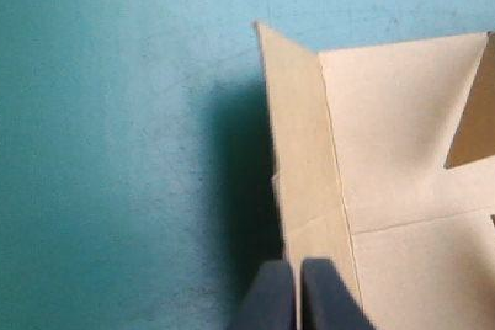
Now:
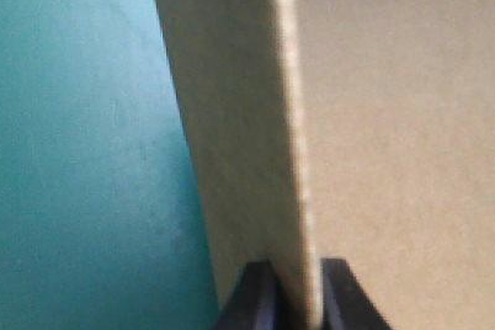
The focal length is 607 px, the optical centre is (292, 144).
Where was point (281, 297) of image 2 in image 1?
on the gripper
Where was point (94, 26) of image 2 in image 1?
out of view
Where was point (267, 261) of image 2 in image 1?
on the gripper
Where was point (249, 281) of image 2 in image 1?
on the gripper
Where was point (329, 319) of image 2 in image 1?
on the gripper
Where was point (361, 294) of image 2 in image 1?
on the gripper
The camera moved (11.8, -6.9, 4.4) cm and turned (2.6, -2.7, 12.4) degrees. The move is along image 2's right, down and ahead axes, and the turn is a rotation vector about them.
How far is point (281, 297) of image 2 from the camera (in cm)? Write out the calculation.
Same point in image 1: it moves with the camera, so can't triangulate
Depth by eye ≈ 10.8 cm
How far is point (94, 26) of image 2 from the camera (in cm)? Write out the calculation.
Same point in image 1: out of view, so can't triangulate
Depth by eye ≈ 30.8 cm
